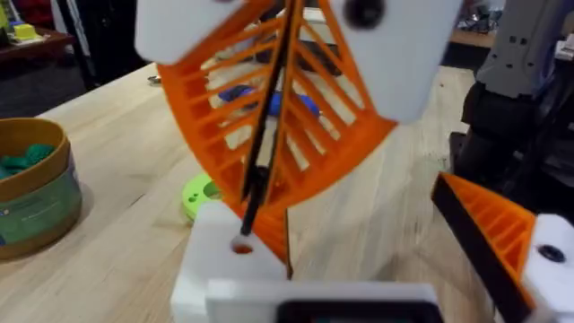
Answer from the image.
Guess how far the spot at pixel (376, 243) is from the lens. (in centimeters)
The camera is 36.7 centimeters from the spot at pixel (376, 243).
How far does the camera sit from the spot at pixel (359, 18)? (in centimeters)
The depth is 10.1 centimeters.
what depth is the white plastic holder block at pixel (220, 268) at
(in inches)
The depth is 4.0 inches.
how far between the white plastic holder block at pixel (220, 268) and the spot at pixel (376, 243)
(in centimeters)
About 29.9 centimeters.
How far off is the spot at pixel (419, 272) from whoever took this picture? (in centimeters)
The camera is 33.9 centimeters from the spot at pixel (419, 272).
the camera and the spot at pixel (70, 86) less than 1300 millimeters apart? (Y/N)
N.
